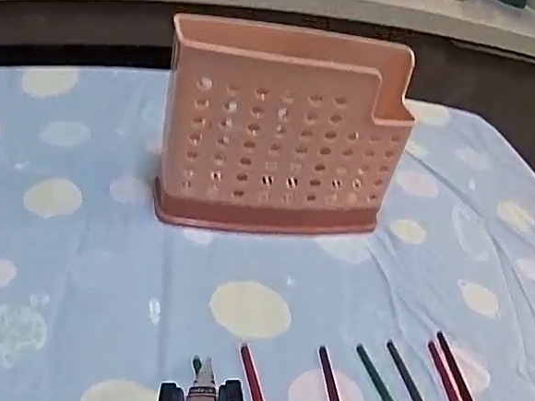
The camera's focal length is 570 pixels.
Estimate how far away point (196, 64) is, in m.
0.349
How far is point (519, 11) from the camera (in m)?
1.059
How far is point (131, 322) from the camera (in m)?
0.356
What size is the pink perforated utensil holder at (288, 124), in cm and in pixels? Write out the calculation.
True span ~ 15.9 cm
Edges: (276, 232), (299, 28)
Apparent span = sqrt((299 - 276)**2 + (232 - 28)**2) = 205 px
